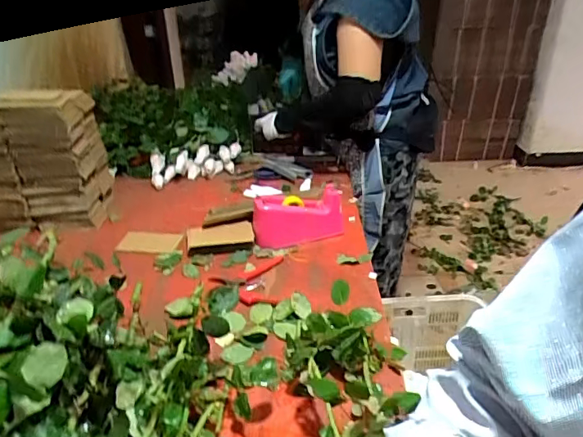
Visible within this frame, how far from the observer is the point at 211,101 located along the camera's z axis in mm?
1742

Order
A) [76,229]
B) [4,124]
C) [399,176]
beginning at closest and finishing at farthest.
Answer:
[4,124]
[76,229]
[399,176]

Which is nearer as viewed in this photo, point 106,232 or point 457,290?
point 106,232

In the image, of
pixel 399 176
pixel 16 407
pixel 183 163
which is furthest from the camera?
pixel 399 176

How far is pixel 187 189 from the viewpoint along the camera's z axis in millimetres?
1321

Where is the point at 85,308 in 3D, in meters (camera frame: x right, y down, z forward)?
(-0.289, 0.126, 0.666)

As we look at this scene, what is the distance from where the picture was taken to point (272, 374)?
0.666m

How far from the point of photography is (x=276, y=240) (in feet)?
3.640

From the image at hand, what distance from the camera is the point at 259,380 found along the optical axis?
0.660m

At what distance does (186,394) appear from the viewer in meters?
0.678

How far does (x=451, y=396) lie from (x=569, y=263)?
0.117 metres

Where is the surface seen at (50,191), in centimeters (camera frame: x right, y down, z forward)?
(-55.9, -6.4, 109.6)

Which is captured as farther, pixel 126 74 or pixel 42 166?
pixel 126 74

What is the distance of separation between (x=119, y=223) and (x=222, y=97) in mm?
684

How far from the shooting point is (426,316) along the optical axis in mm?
1725

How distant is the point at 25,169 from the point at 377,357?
85.7cm

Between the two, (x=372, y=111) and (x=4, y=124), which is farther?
(x=372, y=111)

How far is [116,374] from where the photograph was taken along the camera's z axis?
64.0 centimetres

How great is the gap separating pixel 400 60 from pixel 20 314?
3.595 ft

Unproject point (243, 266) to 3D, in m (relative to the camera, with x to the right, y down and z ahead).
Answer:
(-0.104, 0.103, 1.038)

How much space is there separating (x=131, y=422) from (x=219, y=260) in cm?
52.4

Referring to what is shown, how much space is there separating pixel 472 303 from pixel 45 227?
1.443 meters

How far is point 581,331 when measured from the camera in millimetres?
261
